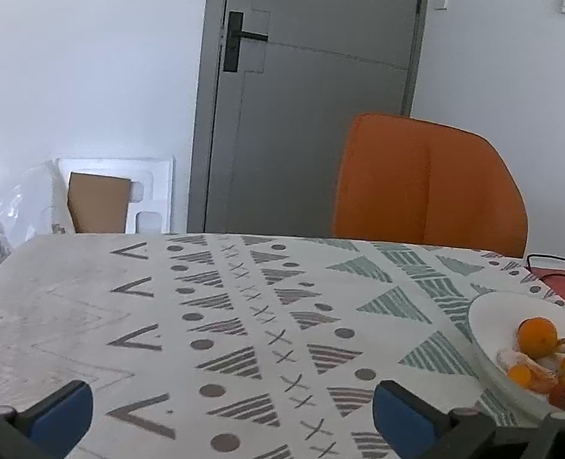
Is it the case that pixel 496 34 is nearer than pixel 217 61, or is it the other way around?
pixel 496 34

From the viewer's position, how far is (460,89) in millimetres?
1500

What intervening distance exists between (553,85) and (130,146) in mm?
1462

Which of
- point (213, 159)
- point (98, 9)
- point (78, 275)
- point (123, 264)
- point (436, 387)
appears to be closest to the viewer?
point (436, 387)

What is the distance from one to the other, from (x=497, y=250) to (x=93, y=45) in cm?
145.9

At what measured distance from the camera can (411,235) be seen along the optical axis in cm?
88.2

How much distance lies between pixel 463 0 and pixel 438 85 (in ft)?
1.198

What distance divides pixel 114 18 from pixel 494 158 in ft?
4.380

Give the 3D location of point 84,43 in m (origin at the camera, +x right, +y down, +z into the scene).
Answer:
(-0.703, -0.706, 1.432)

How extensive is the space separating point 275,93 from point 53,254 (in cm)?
136.4

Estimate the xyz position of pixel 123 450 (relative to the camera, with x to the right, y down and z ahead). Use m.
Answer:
(-0.093, 0.131, 0.231)

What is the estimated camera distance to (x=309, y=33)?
1.621 meters

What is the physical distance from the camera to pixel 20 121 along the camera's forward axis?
4.796 ft

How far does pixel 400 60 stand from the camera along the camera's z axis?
5.725ft

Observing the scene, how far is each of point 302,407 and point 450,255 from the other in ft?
1.323

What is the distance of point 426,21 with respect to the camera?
5.490 ft

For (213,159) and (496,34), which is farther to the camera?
(213,159)

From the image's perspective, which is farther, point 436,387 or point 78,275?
point 78,275

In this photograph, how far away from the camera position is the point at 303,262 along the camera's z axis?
1.692 ft

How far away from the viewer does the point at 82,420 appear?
11.3cm

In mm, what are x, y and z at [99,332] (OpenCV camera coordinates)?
(-149, 82, 336)

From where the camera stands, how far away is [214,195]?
5.790 feet

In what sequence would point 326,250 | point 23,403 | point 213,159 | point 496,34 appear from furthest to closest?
point 213,159 > point 496,34 > point 326,250 > point 23,403
